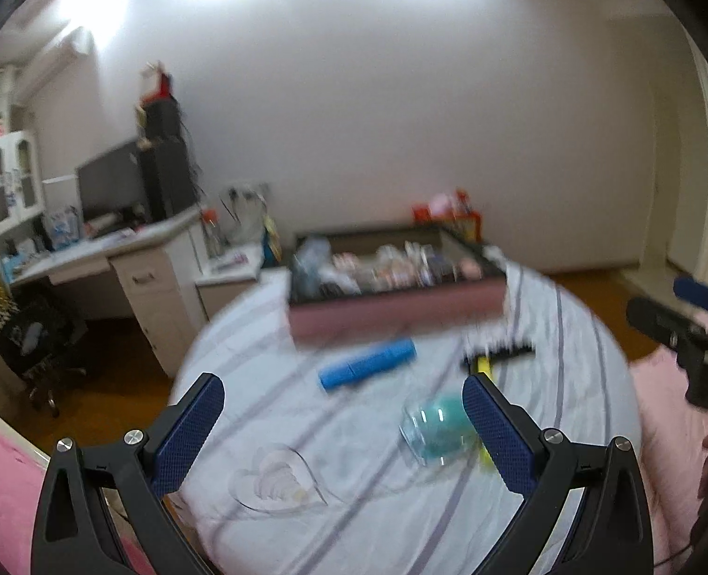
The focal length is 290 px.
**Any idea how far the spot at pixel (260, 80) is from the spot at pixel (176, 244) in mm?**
~894 millimetres

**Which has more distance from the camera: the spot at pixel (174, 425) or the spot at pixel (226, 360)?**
the spot at pixel (226, 360)

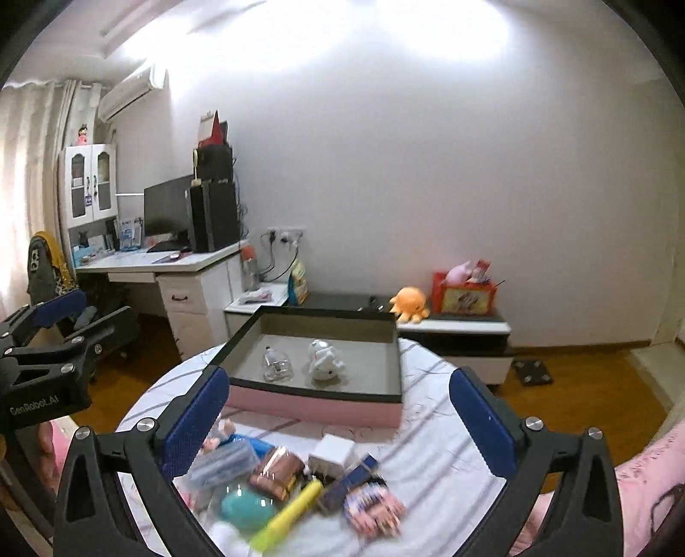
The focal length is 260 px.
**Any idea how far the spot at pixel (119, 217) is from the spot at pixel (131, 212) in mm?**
~223 millimetres

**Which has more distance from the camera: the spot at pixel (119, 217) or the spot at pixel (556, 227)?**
the spot at pixel (119, 217)

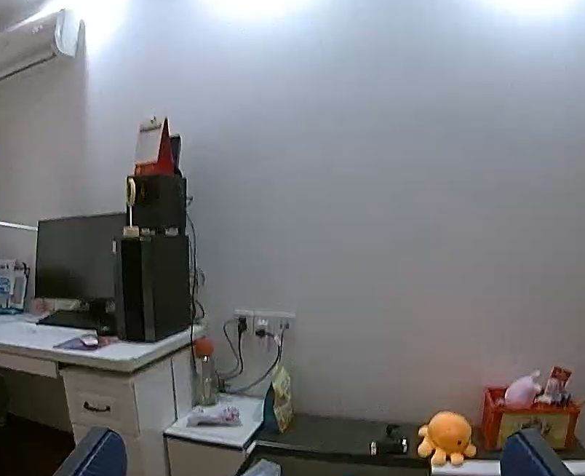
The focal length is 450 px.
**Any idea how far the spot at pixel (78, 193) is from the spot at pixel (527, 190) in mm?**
~1904 millimetres

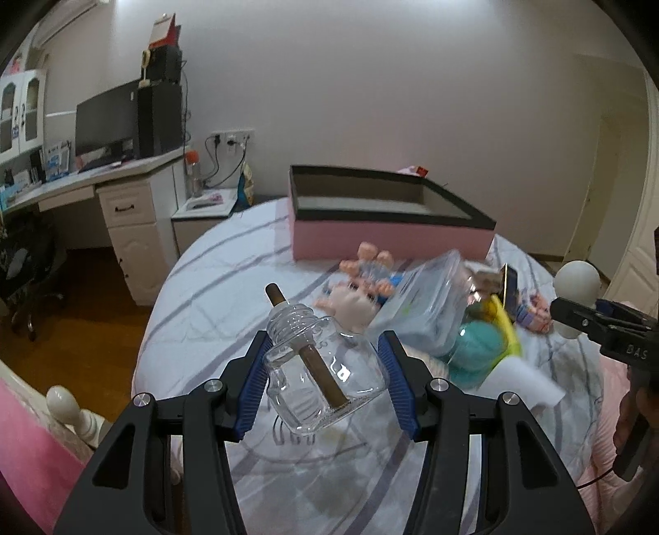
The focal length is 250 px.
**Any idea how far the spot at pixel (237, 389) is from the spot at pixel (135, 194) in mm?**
~1077 millimetres

